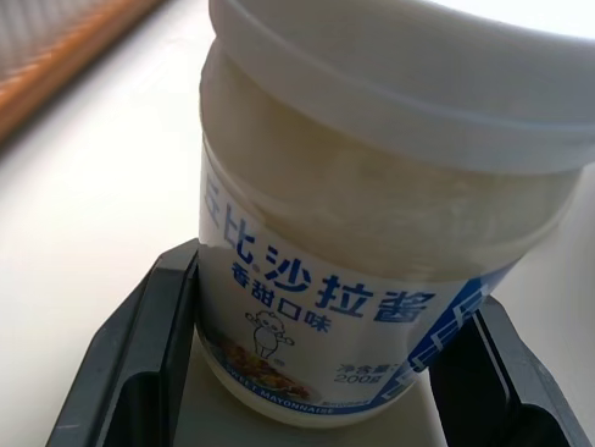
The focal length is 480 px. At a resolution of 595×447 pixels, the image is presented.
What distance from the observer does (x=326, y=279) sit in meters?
0.06

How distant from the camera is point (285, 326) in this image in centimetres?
7.1

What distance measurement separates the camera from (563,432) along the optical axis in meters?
0.07

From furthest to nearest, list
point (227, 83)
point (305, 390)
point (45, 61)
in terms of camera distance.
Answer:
point (45, 61)
point (305, 390)
point (227, 83)

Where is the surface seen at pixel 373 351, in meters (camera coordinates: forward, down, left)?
(0.071, 0.019, -0.011)

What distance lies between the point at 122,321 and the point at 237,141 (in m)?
0.03

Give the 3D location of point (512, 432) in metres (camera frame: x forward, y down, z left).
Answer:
(0.072, 0.032, -0.033)

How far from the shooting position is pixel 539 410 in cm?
6.9

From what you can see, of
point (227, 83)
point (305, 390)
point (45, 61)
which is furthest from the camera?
point (45, 61)

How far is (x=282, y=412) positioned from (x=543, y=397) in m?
0.04

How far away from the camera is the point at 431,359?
0.08 m

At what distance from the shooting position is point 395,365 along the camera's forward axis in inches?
2.96

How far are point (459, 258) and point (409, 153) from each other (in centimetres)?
1.6

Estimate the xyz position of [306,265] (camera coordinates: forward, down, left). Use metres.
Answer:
(0.062, 0.005, -0.001)

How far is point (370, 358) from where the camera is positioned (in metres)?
0.07

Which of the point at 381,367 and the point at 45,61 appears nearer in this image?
the point at 381,367

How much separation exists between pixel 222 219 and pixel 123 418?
31 millimetres

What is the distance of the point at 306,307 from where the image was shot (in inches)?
2.62

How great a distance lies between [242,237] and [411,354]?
3.2 centimetres

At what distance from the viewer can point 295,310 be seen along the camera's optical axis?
6.8cm

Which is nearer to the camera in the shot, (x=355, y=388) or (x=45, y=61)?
(x=355, y=388)

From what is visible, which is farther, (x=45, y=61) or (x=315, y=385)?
(x=45, y=61)
